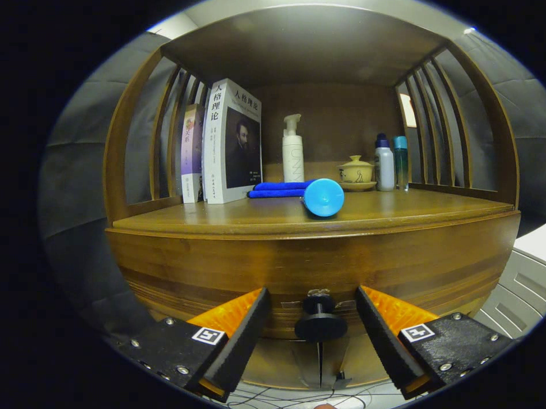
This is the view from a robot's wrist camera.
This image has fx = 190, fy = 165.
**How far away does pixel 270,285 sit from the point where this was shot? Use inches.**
approx. 5.6 in

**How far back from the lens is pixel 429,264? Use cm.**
approx. 11.4 cm

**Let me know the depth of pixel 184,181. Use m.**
approx. 0.351 m

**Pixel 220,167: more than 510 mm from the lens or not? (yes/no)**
no

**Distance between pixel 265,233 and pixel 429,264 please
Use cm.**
approx. 14.7 cm

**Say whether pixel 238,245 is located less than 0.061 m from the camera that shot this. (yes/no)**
no

